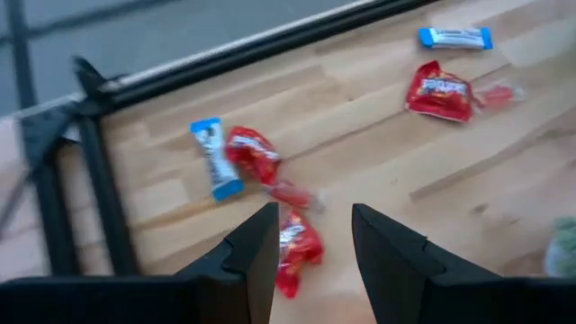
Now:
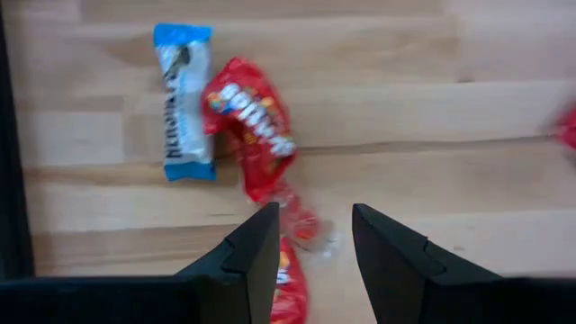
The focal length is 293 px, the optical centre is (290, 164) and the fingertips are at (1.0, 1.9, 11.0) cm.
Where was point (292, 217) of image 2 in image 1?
[292, 194]
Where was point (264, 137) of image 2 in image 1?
[261, 151]
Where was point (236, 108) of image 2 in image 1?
[243, 143]
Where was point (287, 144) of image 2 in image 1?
[275, 153]
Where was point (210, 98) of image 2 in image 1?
[229, 145]
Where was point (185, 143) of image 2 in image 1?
[223, 172]
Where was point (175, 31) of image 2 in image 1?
[202, 123]
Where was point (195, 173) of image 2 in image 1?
[232, 188]
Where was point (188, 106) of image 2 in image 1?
[219, 155]
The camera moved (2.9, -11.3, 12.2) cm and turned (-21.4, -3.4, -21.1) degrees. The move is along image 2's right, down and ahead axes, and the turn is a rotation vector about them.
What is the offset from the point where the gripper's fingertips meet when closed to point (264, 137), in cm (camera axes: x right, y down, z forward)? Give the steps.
Match in image 1: (261, 151)
Lens distortion: small
With the camera's turn undone = (261, 151) rotated by (21.4, 3.4, 21.1) degrees = (305, 29)
Shift in y = 29 - 137 = -108 px
Pixels from centre = 29 - 164 = -135 px
Depth = (focal length × move down - pixels from centre × move ahead) / shift = (293 × (-11.3) - (-135) × 12.2) / (-108) = (-3310.9 - (-1647)) / (-108) = -1663.9 / (-108) = 15.4 cm
Right of the camera = (x - centre x) × depth / focal length = (264 - 290) × 15.4 / 293 = -1.4 cm
Down from the camera = (y - centre y) × depth / focal length = (137 - 164) × 15.4 / 293 = -1.4 cm
From the fingertips = (right, down, depth) - fingertips = (-1.4, -1.4, 15.4) - (1.0, 1.9, 11.0) = (-2.4, -3.3, 4.4) cm
Between the fingers? no
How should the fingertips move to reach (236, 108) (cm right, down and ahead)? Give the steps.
Match in image 1: (243, 143)
Lens distortion: small
With the camera's turn undone = (243, 143) rotated by (21.4, 3.4, 21.1) degrees = (290, 13)
Shift in y = 13 - 108 = -95 px
Pixels from centre = 13 - 164 = -151 px
Depth = (focal length × move down - pixels from centre × move ahead) / shift = (293 × (-11.3) - (-151) × 12.2) / (-95) = (-3310.9 - (-1842.2)) / (-95) = -1468.7 / (-95) = 15.5 cm
Right of the camera = (x - centre x) × depth / focal length = (236 - 290) × 15.5 / 293 = -2.9 cm
Down from the camera = (y - centre y) × depth / focal length = (108 - 164) × 15.5 / 293 = -3.0 cm
From the fingertips = (right, down, depth) - fingertips = (-2.9, -3.0, 15.5) - (1.0, 1.9, 11.0) = (-3.9, -4.9, 4.5) cm
Between the fingers? no
